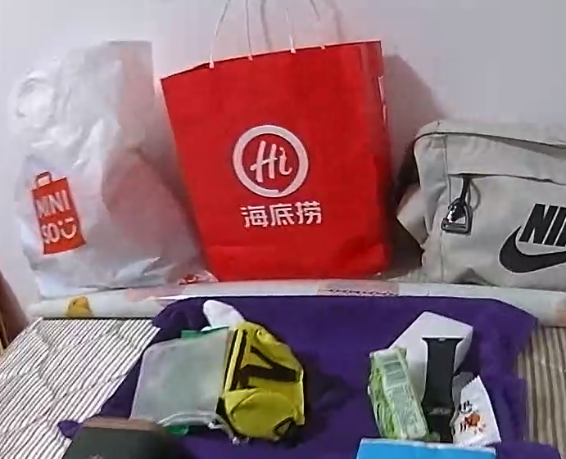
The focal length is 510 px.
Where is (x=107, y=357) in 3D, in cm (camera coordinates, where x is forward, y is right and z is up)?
(55.5, -20.8, -14.0)

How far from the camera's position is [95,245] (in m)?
0.60

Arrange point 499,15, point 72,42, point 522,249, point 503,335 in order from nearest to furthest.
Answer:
point 503,335 → point 522,249 → point 499,15 → point 72,42

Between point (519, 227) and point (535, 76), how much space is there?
0.718 feet

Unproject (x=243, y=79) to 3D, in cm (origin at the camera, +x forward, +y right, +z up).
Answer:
(53.6, -4.5, 16.6)

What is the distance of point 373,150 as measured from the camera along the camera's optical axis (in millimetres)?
535

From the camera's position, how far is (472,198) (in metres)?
0.51

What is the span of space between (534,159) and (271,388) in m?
0.35

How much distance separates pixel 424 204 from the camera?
0.55 metres

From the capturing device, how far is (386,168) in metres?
0.58

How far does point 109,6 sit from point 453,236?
0.57 meters

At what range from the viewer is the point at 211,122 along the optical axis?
566 mm

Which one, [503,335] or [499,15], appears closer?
[503,335]

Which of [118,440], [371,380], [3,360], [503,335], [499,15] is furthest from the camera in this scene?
[3,360]

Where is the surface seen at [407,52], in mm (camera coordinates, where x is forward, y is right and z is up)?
(590, 144, 227)

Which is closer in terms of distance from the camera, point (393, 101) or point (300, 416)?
point (300, 416)

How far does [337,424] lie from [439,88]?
0.43m

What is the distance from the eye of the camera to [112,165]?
22.77 inches

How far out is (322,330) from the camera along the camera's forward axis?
500mm

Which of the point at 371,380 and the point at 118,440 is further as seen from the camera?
the point at 371,380

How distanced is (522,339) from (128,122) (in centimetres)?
49.4

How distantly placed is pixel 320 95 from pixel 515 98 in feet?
0.82

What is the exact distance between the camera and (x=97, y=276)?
2.044ft
